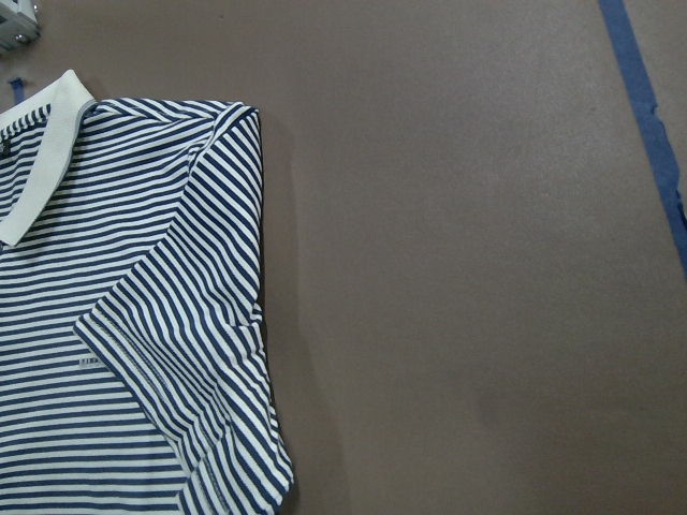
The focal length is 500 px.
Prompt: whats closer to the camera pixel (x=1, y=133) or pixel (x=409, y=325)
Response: Should be pixel (x=409, y=325).

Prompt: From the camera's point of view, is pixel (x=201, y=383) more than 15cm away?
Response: Yes

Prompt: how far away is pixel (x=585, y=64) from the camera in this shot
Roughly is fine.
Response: 24cm from the camera.

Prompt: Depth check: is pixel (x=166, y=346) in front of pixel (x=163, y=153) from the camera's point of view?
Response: Yes

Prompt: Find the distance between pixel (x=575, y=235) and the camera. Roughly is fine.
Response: That's 22cm.

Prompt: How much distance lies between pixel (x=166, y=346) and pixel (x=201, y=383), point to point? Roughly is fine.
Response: Estimated: 3cm.

